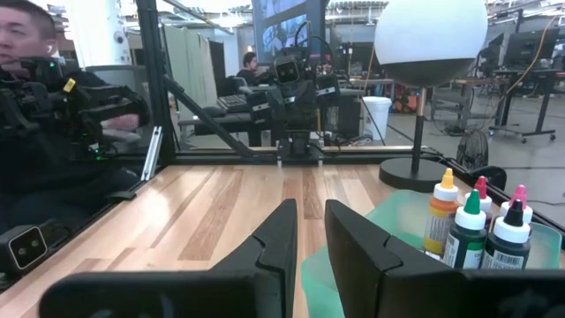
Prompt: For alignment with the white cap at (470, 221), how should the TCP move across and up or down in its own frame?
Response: right by 7.4 inches, down by 4.3 inches

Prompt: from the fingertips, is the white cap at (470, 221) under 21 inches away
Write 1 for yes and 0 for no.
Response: 1

